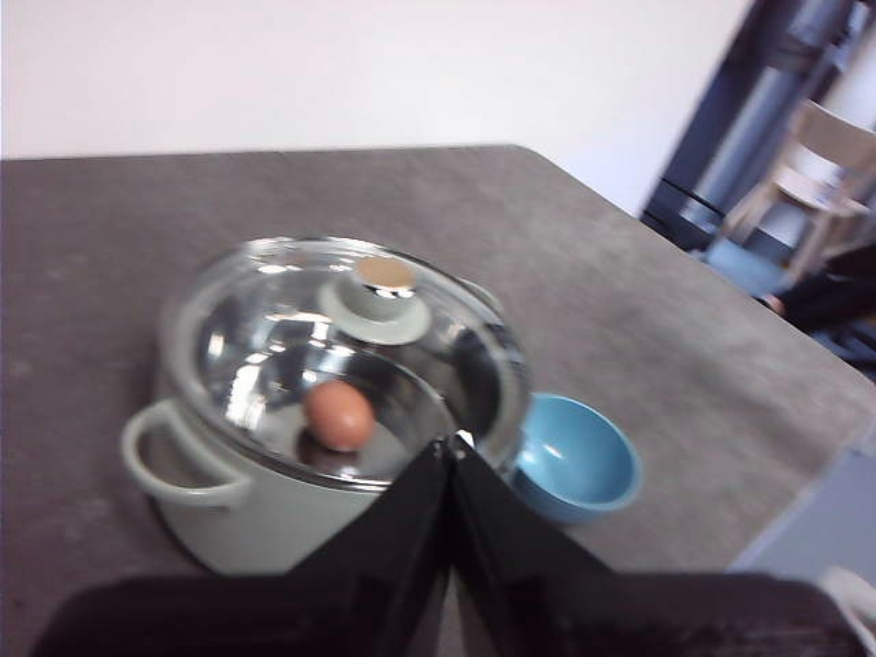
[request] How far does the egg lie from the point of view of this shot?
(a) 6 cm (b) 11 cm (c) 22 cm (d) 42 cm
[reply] (d)
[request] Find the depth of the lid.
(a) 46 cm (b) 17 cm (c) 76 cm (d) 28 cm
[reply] (a)
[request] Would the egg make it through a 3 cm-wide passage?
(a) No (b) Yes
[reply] (a)
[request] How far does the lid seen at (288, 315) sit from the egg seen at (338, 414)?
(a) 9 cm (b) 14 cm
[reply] (a)
